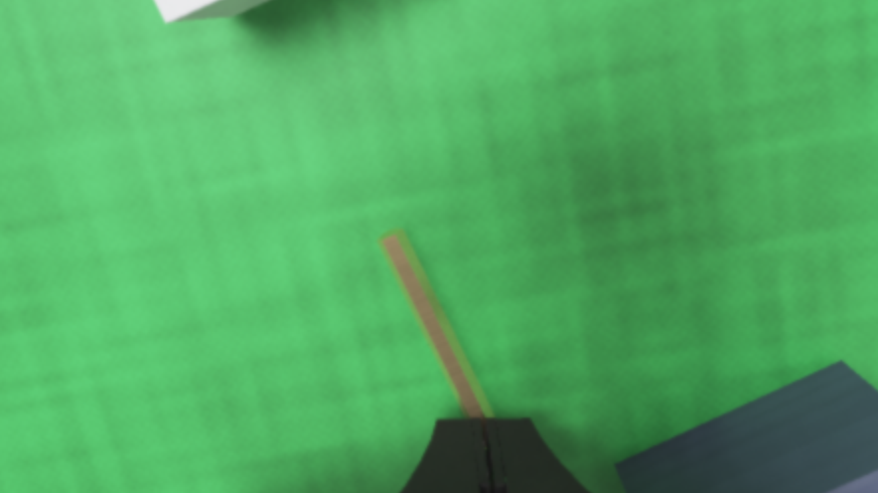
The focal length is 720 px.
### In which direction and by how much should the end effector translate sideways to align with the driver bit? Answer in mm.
10 mm to the left, roughly.

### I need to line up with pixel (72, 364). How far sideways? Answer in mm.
82 mm to the left or so.

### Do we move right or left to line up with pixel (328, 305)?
Left, that's it.

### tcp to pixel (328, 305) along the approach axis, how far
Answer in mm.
About 6 mm along the axis.

